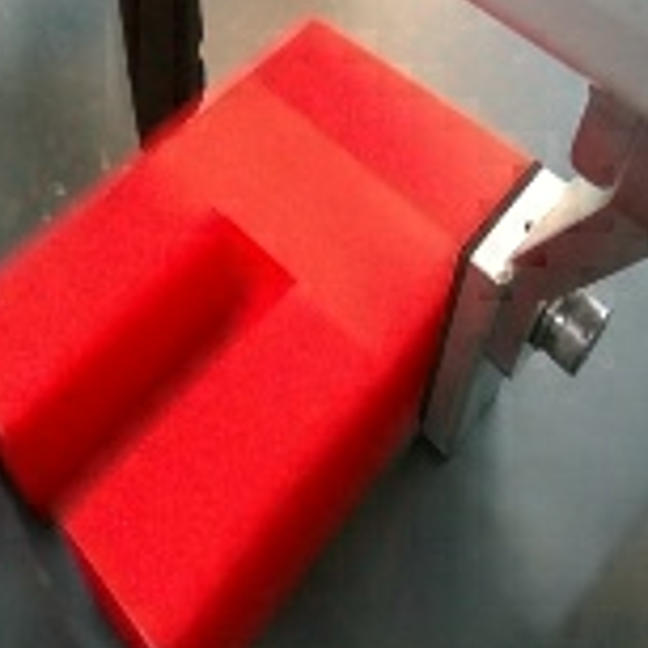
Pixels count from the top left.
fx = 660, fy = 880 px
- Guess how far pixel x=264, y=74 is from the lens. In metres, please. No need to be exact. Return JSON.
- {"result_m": 0.15}
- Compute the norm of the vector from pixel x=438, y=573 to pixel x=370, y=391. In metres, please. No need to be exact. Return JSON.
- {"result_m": 0.03}
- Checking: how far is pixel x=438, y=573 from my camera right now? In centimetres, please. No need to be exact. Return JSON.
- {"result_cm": 12}
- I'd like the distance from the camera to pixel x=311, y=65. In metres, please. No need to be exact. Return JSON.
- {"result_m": 0.15}
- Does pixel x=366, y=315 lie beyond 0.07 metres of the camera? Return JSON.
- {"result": true}
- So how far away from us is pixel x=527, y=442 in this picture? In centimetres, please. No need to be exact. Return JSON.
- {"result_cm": 13}
